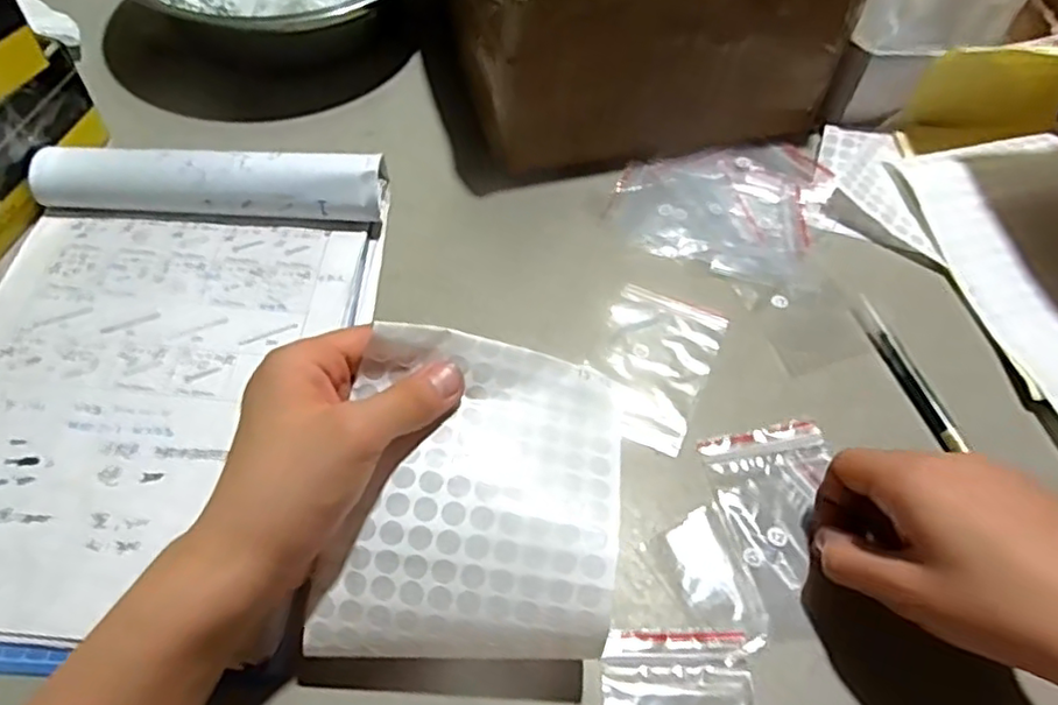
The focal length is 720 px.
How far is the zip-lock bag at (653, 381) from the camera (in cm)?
42.7
